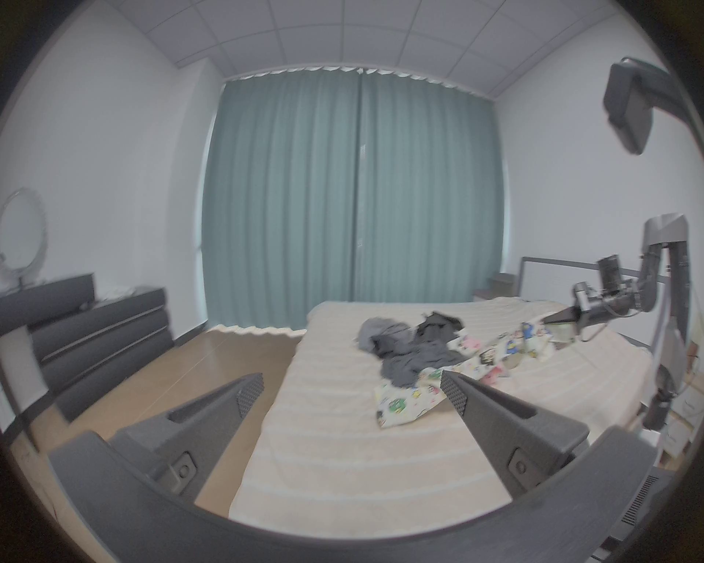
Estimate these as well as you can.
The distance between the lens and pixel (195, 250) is 1.57 m.
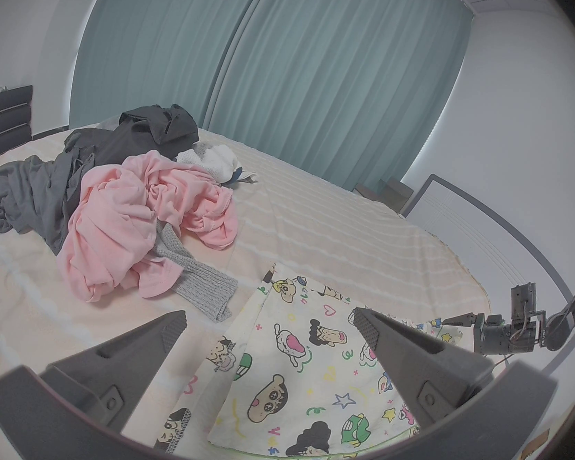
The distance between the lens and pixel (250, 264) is 0.29 m.
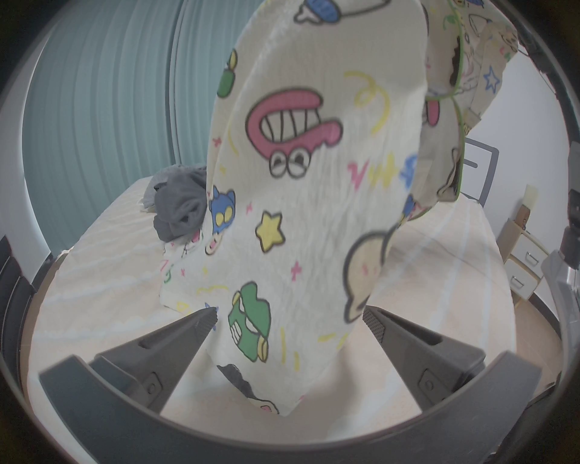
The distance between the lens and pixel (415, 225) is 0.31 m.
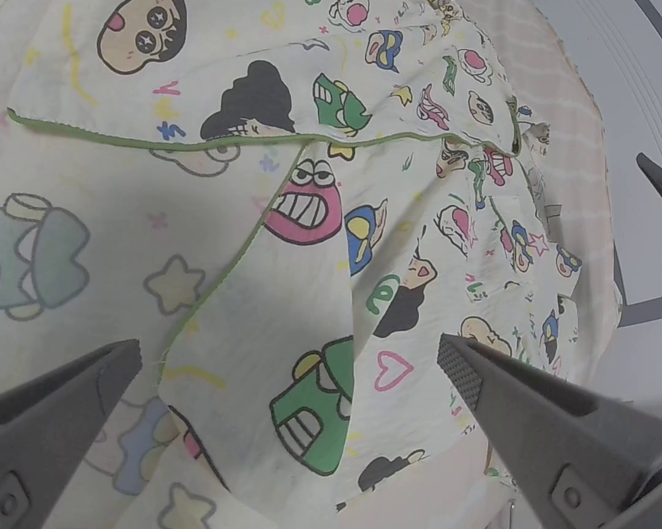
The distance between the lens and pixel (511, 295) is 0.25 m.
